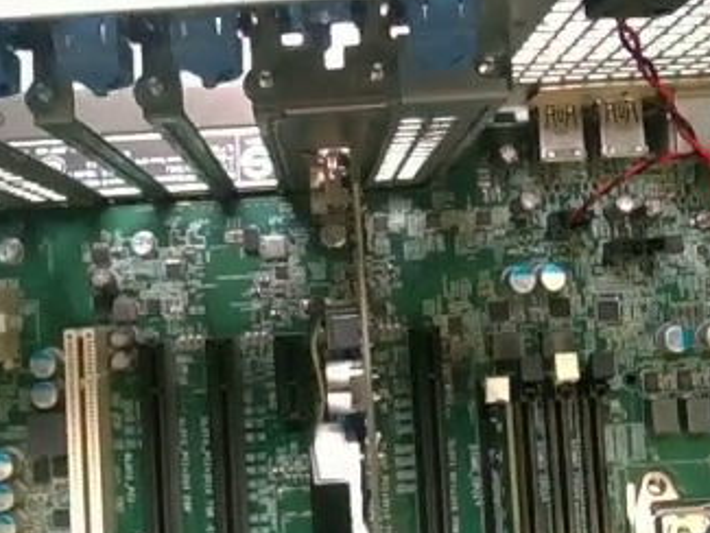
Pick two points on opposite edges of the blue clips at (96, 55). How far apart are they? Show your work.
True size ≈ 1.2 cm
Opposite edges: (57, 61), (129, 51)
Size in the image = √((129 − 57)² + (61 − 51)²) = 73 px
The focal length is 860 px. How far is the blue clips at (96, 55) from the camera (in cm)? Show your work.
Distance = focal length × true size ÷ size in the image = 860 × 1.2 ÷ 73 = 14.1 cm
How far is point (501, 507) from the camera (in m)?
0.260
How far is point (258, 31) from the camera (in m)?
0.158
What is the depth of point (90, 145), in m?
0.183
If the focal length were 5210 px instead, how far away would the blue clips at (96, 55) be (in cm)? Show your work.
Distance = focal length × true size ÷ size in the image = 5210 × 1.2 ÷ 73 = 85.6 cm
